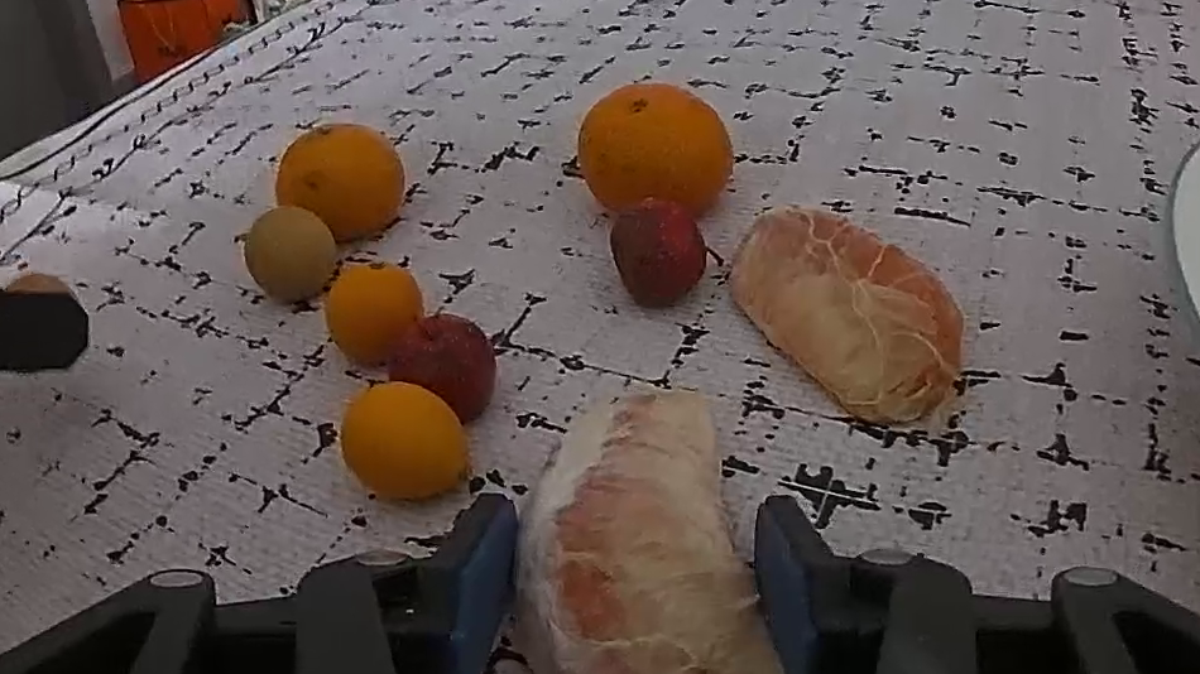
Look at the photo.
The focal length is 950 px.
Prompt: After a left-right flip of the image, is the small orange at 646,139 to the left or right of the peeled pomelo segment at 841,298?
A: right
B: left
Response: A

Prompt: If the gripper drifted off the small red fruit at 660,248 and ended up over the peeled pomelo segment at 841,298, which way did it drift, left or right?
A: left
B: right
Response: B

